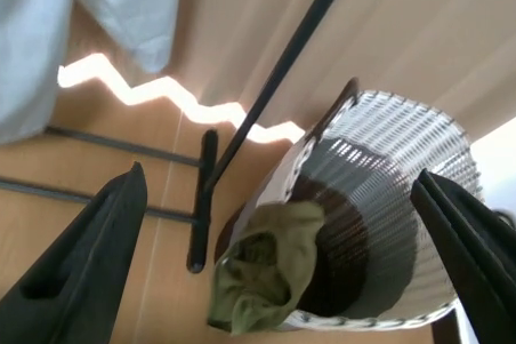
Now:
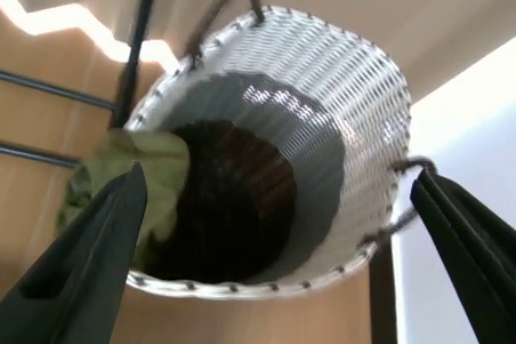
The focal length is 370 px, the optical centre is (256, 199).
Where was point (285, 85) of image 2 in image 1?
[361, 144]
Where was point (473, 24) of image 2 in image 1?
[510, 84]
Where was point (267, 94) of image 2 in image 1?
[343, 152]
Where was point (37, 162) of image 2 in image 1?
[144, 215]
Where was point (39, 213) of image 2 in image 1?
[149, 258]
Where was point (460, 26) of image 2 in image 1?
[499, 86]
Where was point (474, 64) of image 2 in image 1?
[511, 116]
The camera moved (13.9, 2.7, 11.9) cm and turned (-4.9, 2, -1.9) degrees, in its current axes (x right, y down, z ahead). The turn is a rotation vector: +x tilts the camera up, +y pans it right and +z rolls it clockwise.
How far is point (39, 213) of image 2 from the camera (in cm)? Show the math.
In image 1: (149, 258)
Lens distortion: small
Corrected for the turn = (149, 258) rotated by (4.9, -2, 1.9) degrees = (135, 223)
Shift in x = 135 - 39 = 96 px
Pixels from centre = 135 - 256 = -121 px
Depth = (focal length * move right - pixels from centre * move ahead) / shift = (370 * 13.9 - (-121) * 11.9) / 96 = (5143 - (-1439.9)) / 96 = 6582.9 / 96 = 68.6 cm
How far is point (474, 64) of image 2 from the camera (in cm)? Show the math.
In image 1: (511, 116)
Lens distortion: small
Corrected for the turn = (511, 116) rotated by (4.9, -2, 1.9) degrees = (501, 93)
Shift in y = 93 - 64 = 29 px
Pixels from centre = 93 - 199 = -106 px
Depth = (focal length * move down - pixels from centre * move ahead) / shift = (370 * 2.7 - (-106) * 11.9) / 29 = (999 - (-1261.4)) / 29 = 2260.4 / 29 = 77.9 cm
